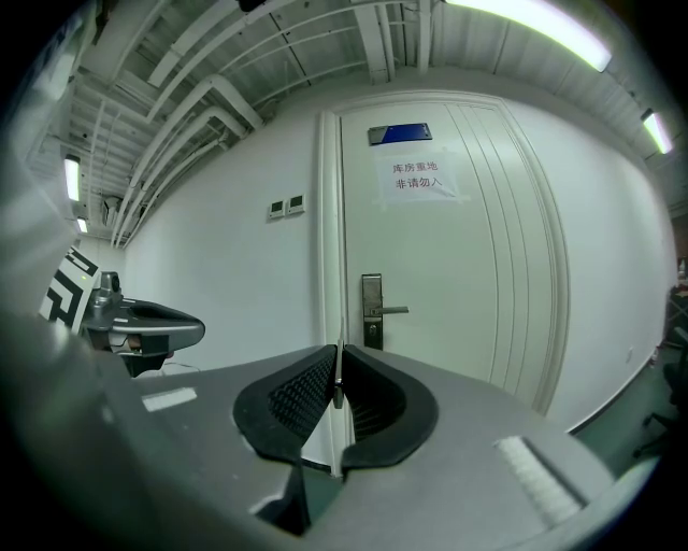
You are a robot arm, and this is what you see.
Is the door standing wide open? No, the door is closed.
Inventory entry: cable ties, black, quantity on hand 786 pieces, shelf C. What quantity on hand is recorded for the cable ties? 786 pieces
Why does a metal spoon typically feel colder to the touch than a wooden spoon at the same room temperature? Metal conducts heat away from the hand more quickly than wood does.
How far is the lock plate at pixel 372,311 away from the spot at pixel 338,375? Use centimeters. Roughly 47 cm.
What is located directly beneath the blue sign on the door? A sheet of white paper with printed Chinese characters is directly beneath the blue sign.
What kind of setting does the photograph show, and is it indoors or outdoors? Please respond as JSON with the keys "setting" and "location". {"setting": "a room with a closed door and exposed ceiling pipes", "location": "indoors"}
